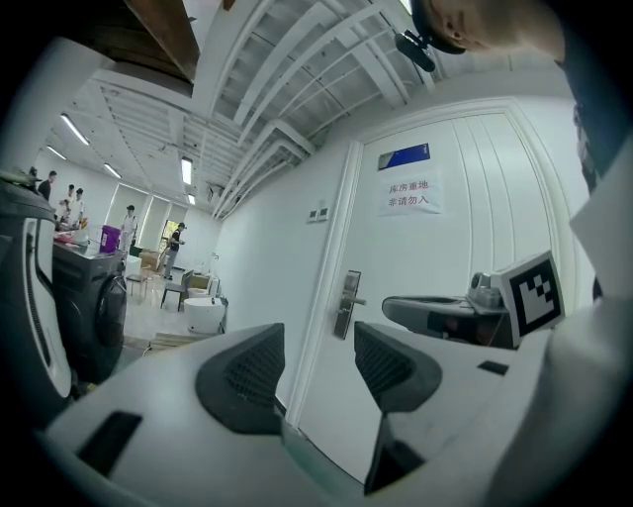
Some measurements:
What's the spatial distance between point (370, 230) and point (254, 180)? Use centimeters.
225.4 centimeters.
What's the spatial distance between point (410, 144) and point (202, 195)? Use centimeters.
475.3 centimeters.
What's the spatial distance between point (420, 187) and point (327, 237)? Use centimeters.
56.4 centimeters.
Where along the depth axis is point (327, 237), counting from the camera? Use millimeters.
906 millimeters.
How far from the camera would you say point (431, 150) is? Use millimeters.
542 millimeters.
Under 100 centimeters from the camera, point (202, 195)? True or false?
False.
